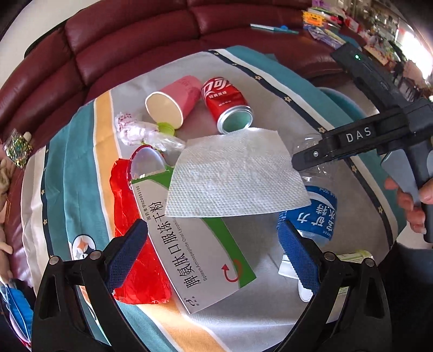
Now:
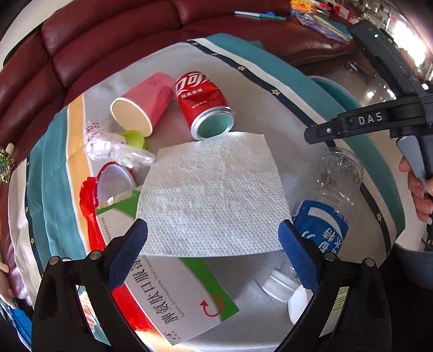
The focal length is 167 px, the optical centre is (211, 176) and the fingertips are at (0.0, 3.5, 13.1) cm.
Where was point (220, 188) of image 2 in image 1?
[243, 163]
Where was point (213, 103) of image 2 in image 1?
[236, 102]
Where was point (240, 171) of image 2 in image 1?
[258, 153]
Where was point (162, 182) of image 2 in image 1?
[193, 160]
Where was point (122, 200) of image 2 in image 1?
[156, 174]
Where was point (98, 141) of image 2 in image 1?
[133, 128]
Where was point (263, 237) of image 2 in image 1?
[281, 198]
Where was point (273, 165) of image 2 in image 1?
[286, 151]
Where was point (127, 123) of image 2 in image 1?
[159, 115]
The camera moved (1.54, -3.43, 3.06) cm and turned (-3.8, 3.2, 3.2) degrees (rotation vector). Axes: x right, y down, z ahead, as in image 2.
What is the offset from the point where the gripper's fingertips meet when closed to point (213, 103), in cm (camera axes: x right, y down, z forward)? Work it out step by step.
Same point in image 1: (236, 102)
Lens distortion: too large to triangulate
Depth by eye ≈ 17.0 cm
Right of the camera ≈ 0.2 cm
Down from the camera ≈ -8.0 cm
From the fingertips = (right, down, depth) - fingertips = (0.2, -8.0, 17.0) - (0.0, 3.5, 13.1) = (0.2, -11.5, 3.9) cm
If I closed now, would that point be between the fingertips? no
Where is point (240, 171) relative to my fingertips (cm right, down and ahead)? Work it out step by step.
Same point in image 1: (258, 153)
Lens distortion: small
Corrected for the turn = (258, 153) rotated by (3.8, -3.2, -3.2) degrees = (247, 140)
Parallax in y = 140 - 171 = -31 px
Pixels from centre = 140 - 176 = -36 px
Depth = (focal length * move down - pixels from centre * move ahead) / parallax = (167 * (-3.43) - (-36) * 3.06) / (-31) = (-572.81 - (-110.16)) / (-31) = -462.65 / (-31) = 14.9 cm
Right of the camera = (x - centre x) * depth / focal length = (240 - 211) * 14.9 / 167 = 2.6 cm
Down from the camera = (y - centre y) * depth / focal length = (171 - 176) * 14.9 / 167 = -0.4 cm
From the fingertips = (right, down, depth) - fingertips = (2.6, -0.4, 14.9) - (0.0, 3.5, 13.1) = (2.6, -3.9, 1.8) cm
If I closed now, would that point be between the fingertips? no
